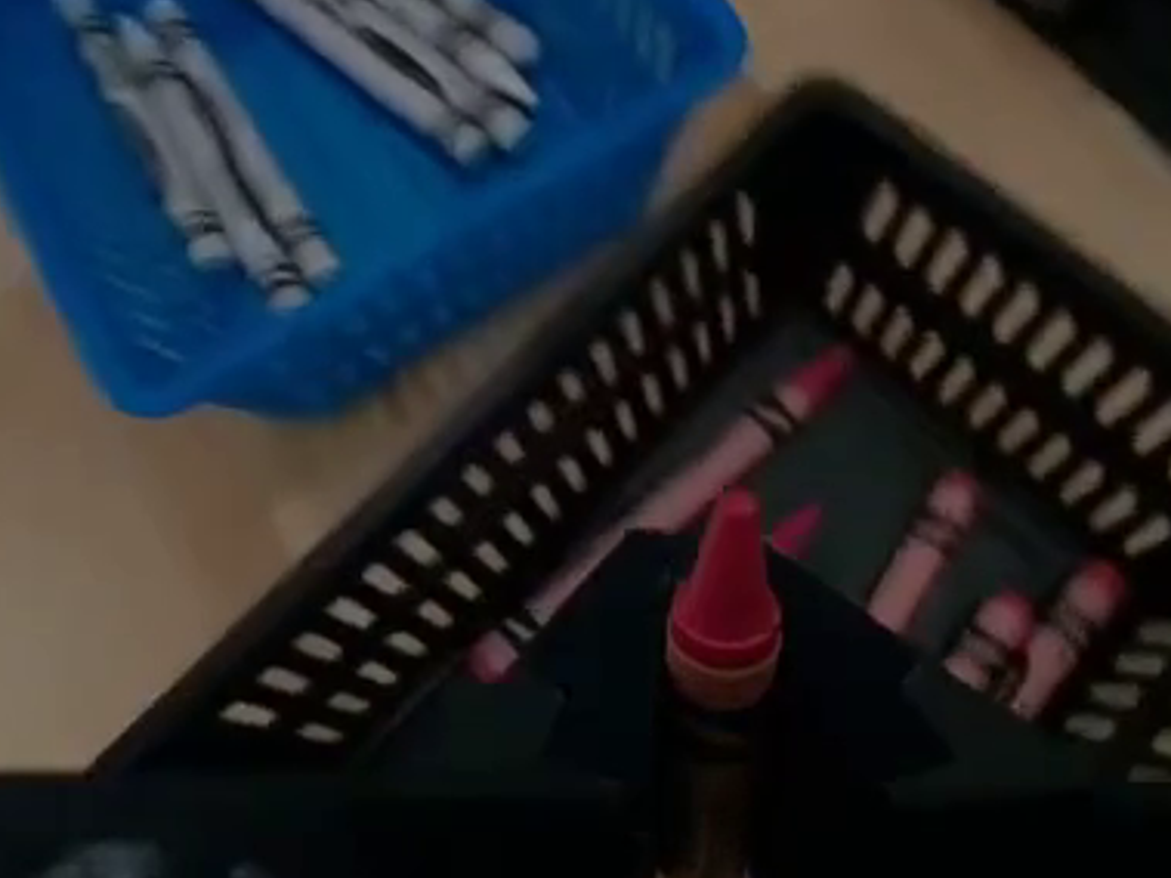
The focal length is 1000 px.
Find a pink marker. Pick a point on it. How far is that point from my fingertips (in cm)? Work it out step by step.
Where the fingertips would meet: at (698, 582), depth ≈ 11.0 cm
Pink marker: at (767, 425), depth ≈ 18.8 cm
Ahead = object depth - fingertip depth = 18.8 - 11.0 = 7.8 cm
Right of the fingertips ≈ 2.0 cm
Down from the fingertips ≈ -1.6 cm
Straight-line distance = √(ahead² + right² + down²) = √(7.8² + 2.0² + (-1.6)²) = 8.2 cm
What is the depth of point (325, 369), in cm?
17.5
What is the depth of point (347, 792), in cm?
3.4
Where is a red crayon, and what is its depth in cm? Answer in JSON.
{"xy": [727, 632], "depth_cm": 8.1}
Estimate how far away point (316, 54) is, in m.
0.23
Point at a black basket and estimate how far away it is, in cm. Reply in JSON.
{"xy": [841, 233], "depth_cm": 17.6}
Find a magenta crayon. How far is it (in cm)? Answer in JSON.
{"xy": [946, 520], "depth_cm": 18.1}
